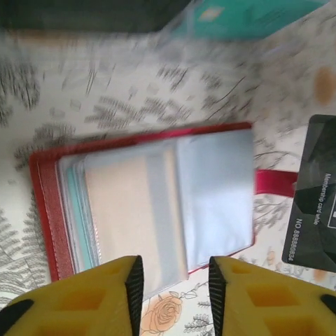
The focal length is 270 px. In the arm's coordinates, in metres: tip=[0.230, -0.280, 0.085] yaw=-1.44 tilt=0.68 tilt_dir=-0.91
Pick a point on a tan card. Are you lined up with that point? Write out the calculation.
Tan card: pixel (122, 210)
Spot straight below the gripper: (106, 220)
Gap right in the picture ≈ 0.010 m
Gap up in the picture ≈ 0.004 m
Picture right, in the arm's axes = (cos(yaw), sin(yaw)) = (cos(-1.44), sin(-1.44)) = (0.130, -0.991)
Picture up, in the arm's axes = (-sin(yaw), cos(yaw)) = (0.991, 0.130)
Move = gap right * picture right + gap up * picture up = 0.010 * (0.130, -0.991) + 0.004 * (0.991, 0.130) = (0.005, -0.009) m
New position = tip + move = (0.230, -0.280) + (0.005, -0.009) = (0.235, -0.289) m
Length of the move = sqrt(0.005^2 + (-0.009)^2) = 0.010 m
Lined up (within 0.02 m)? 0.010 < 0.02, so yes
